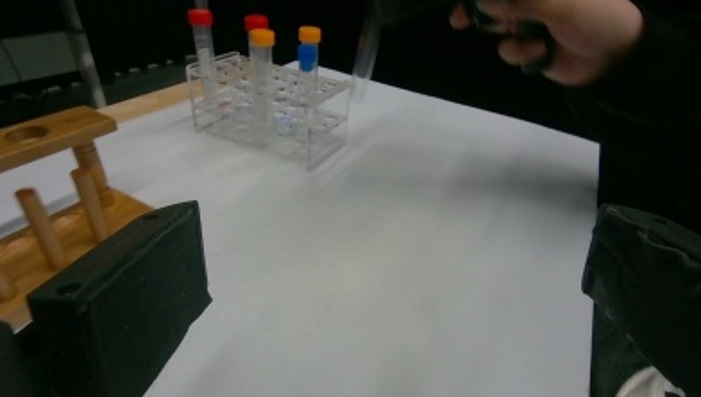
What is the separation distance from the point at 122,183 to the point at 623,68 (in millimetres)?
429

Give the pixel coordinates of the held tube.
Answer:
(363, 56)

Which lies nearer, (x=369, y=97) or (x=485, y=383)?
(x=485, y=383)

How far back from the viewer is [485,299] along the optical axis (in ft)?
0.90

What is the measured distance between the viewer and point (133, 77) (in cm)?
220.0

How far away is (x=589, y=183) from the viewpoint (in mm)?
425

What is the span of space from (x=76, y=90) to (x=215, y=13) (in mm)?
1055

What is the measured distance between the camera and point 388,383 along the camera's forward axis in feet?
0.71

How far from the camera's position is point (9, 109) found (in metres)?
1.74

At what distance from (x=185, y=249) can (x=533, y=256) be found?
303 mm

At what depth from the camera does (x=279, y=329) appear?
241 mm

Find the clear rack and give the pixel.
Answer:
(313, 140)

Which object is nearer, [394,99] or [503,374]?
[503,374]

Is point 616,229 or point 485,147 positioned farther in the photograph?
point 485,147

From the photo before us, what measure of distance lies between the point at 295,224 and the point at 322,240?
30 mm

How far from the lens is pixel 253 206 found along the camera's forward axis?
34.2cm

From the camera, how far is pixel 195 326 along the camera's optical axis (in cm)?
23.8

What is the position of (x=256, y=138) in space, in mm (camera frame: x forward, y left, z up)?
(420, 101, 64)

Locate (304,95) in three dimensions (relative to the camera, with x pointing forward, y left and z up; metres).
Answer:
(0.374, 0.043, 0.098)
